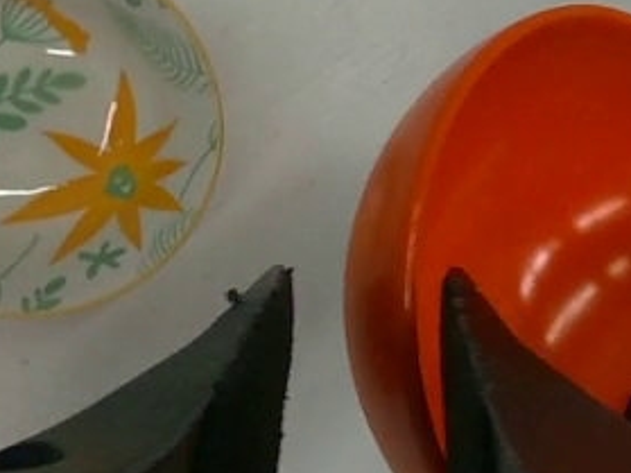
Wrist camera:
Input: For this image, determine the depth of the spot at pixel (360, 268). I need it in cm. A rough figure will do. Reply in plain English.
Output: Along the camera's viewing axis, the spot at pixel (360, 268) is 15 cm out.
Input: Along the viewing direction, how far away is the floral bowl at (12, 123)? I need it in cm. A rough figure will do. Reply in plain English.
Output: The floral bowl at (12, 123) lies at roughly 32 cm from the camera.
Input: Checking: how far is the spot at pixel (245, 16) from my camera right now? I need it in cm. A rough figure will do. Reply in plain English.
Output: Along the camera's viewing axis, the spot at pixel (245, 16) is 36 cm out.
